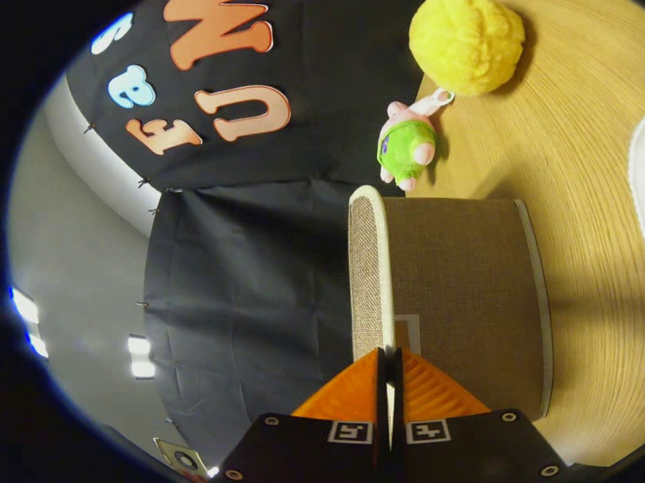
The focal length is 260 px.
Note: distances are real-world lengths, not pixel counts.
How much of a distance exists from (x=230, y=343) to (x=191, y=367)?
288 mm

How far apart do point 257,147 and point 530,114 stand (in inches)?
36.82

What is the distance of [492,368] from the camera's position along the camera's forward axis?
157 millimetres

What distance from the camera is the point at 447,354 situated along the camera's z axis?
16.3 centimetres

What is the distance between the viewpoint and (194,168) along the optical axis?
1.09m

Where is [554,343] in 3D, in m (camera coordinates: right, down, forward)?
(0.209, 0.116, 0.159)

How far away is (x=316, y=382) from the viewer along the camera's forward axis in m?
0.86

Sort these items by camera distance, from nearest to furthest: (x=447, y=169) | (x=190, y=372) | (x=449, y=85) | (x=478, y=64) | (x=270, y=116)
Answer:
(x=478, y=64), (x=449, y=85), (x=447, y=169), (x=270, y=116), (x=190, y=372)

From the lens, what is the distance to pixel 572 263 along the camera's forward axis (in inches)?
5.79

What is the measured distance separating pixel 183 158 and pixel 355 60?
84.3 cm

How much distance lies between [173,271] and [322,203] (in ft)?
2.61

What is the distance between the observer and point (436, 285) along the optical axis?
0.18 m

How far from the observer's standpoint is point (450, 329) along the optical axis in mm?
170

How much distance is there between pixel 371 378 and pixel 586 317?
187 millimetres

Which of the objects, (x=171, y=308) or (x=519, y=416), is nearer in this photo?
(x=519, y=416)

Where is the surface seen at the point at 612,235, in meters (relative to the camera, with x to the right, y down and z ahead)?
(0.198, -0.006, 0.100)

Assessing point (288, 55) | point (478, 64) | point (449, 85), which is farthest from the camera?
point (288, 55)

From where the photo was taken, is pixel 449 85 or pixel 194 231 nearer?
pixel 449 85

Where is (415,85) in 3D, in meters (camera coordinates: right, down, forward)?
(0.227, -0.506, 0.589)

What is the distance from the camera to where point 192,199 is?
1.20 meters

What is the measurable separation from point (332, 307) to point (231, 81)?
930 millimetres

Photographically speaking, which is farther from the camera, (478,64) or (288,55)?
(288,55)

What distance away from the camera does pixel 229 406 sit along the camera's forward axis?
2.912 ft
